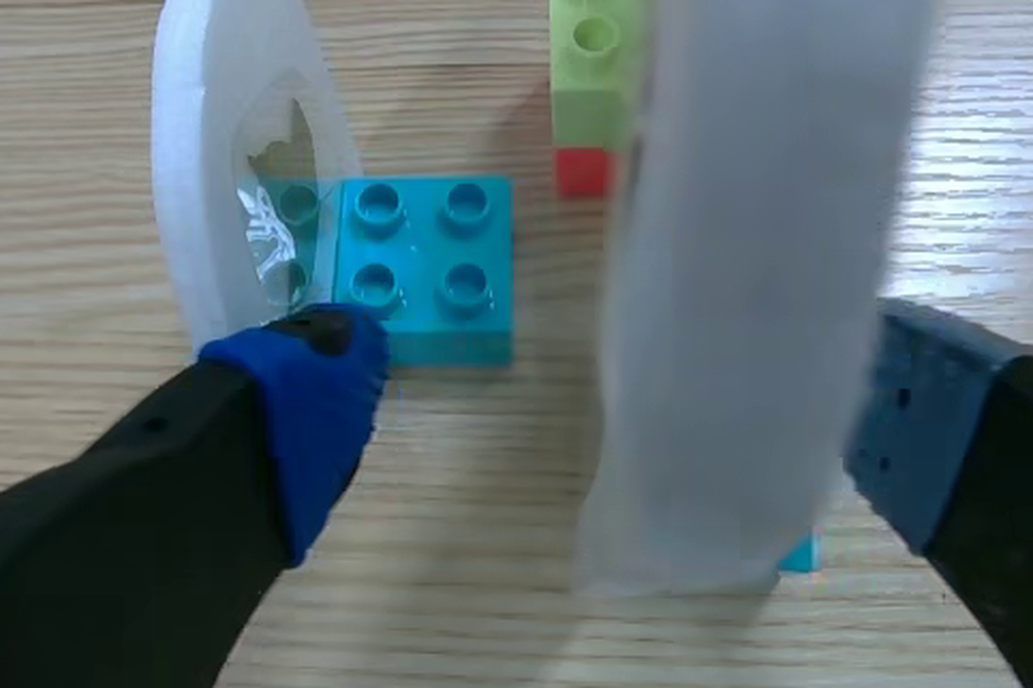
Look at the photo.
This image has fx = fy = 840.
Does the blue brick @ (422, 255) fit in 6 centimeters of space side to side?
yep

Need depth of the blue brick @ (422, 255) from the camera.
5.9 inches

